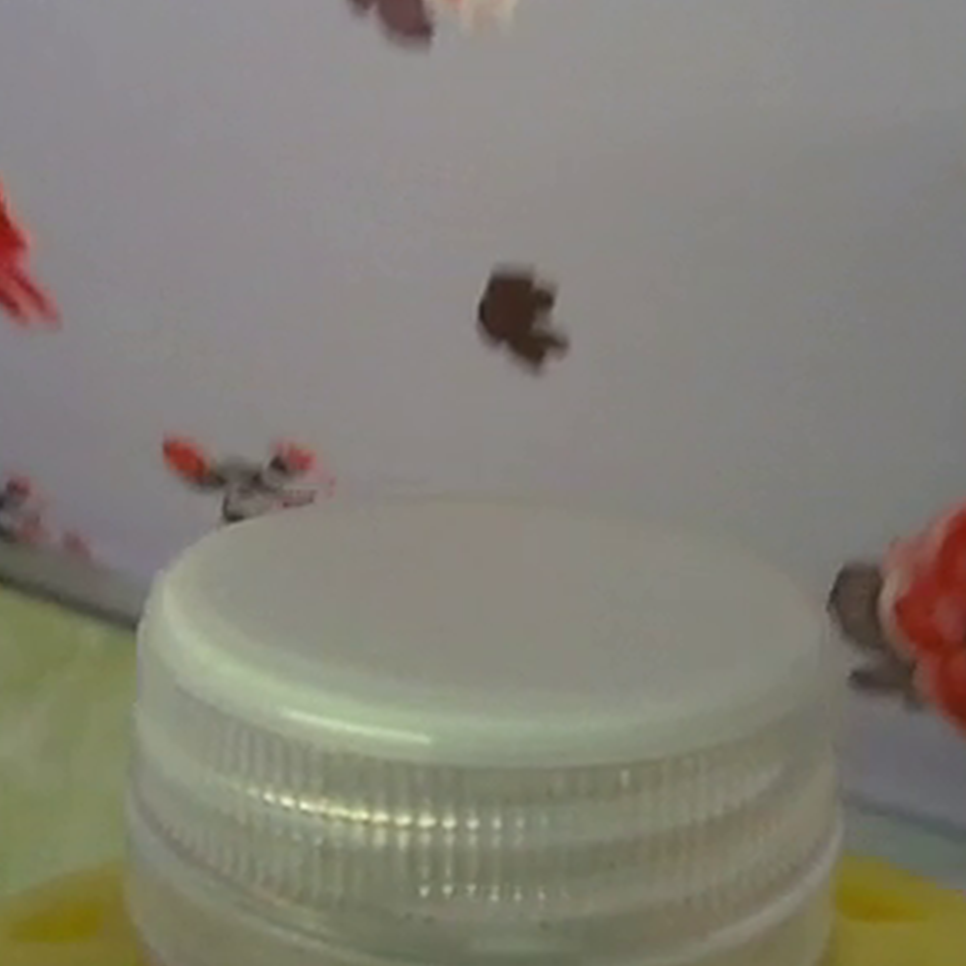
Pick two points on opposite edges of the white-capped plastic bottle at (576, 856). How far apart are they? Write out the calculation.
Physical span ≈ 3.8 cm
Edge pixels: (131, 856), (837, 856)
Span in pixels = 837 − 131 = 706 px
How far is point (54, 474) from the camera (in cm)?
68.2
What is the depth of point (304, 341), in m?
0.48
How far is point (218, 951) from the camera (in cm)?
6.4
